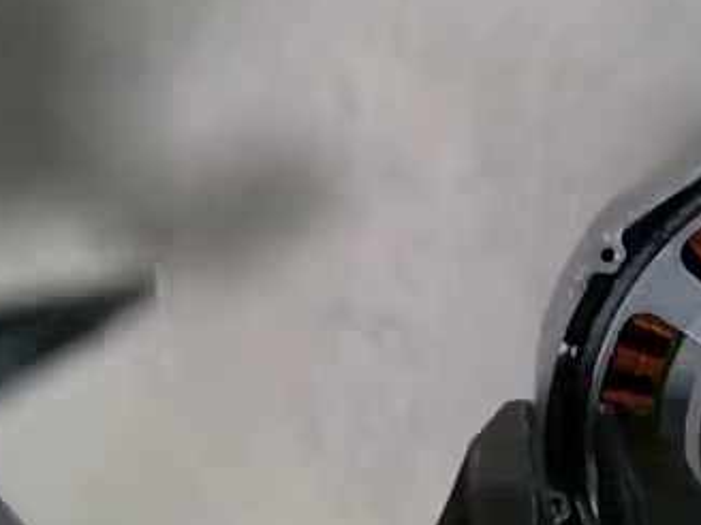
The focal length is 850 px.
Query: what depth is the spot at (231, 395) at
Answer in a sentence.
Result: The spot at (231, 395) sits about 0.186 metres away.
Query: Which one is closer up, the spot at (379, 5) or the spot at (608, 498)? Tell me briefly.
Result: The spot at (608, 498), by the look of it.
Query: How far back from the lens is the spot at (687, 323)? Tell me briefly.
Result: 0.089 metres.
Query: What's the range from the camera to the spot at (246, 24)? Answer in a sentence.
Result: The depth is 0.167 metres.
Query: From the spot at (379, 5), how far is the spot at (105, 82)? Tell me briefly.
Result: Looks like 0.064 metres.
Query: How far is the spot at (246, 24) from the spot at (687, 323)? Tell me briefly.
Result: Approximately 0.110 metres.
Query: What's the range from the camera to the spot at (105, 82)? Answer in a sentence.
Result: The depth is 0.184 metres.
